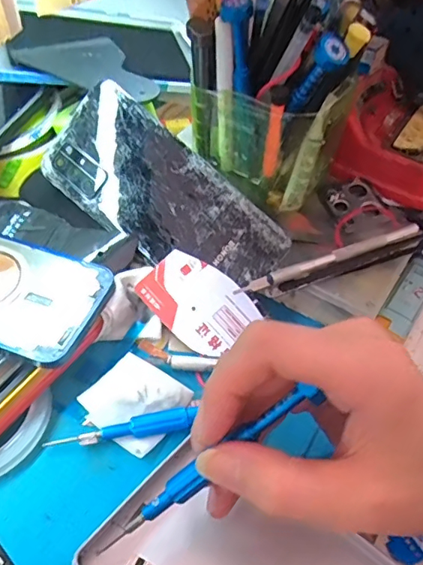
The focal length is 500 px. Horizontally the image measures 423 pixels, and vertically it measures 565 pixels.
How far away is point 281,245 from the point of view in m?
0.319

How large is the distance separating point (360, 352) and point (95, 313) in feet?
0.502

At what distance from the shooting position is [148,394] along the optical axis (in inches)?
10.45

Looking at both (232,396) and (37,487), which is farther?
(37,487)

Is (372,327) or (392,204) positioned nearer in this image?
(372,327)

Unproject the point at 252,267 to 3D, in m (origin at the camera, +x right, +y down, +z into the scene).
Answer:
(0.025, -0.009, 0.313)

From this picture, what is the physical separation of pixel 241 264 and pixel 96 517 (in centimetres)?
16.5

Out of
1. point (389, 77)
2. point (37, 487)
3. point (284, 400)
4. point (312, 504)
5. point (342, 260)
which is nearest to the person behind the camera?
point (312, 504)

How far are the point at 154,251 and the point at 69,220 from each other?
63mm

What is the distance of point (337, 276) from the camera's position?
314mm

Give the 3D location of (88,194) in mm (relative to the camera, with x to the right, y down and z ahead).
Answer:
(-77, -54, 322)

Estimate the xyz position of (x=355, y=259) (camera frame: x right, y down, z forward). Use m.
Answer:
(0.090, -0.013, 0.320)

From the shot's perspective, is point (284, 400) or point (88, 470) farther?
point (88, 470)

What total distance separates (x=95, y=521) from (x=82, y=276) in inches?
5.25

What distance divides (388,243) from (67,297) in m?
0.202

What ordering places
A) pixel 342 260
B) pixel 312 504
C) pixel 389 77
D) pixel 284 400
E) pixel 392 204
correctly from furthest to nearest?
pixel 389 77 > pixel 392 204 > pixel 342 260 > pixel 284 400 > pixel 312 504

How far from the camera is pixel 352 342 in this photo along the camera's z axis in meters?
0.189

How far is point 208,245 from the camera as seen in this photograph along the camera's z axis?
31.2 cm

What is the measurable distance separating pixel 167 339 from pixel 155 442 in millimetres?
68

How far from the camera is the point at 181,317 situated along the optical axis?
1.005ft

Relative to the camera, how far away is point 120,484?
0.820 feet

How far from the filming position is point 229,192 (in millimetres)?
317

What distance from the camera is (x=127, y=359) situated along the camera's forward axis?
27.7 centimetres
